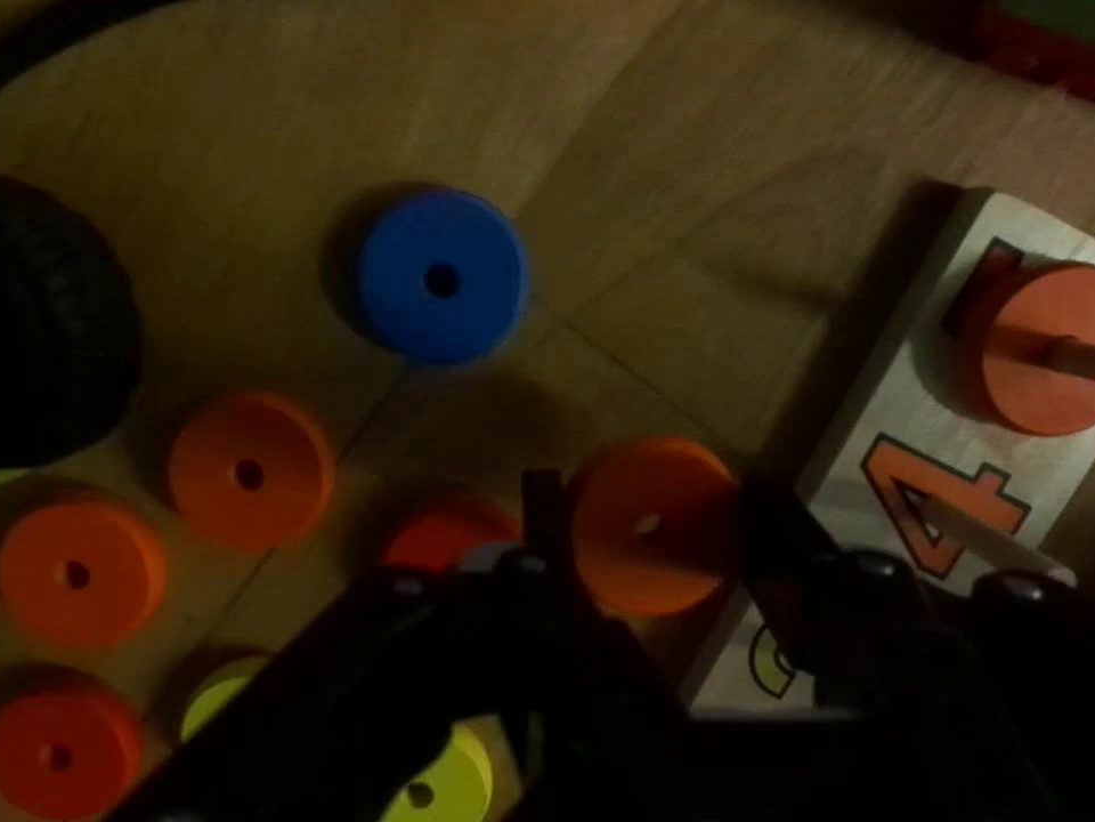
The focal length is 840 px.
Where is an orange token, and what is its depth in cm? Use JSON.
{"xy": [645, 564], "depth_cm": 16.3}
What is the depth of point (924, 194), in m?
0.190
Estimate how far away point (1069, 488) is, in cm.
19.7
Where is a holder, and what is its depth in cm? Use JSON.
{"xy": [910, 401], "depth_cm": 19.2}
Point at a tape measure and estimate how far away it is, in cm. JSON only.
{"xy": [33, 308], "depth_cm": 15.9}
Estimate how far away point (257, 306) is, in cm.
19.2
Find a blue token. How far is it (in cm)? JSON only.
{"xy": [443, 320], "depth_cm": 18.5}
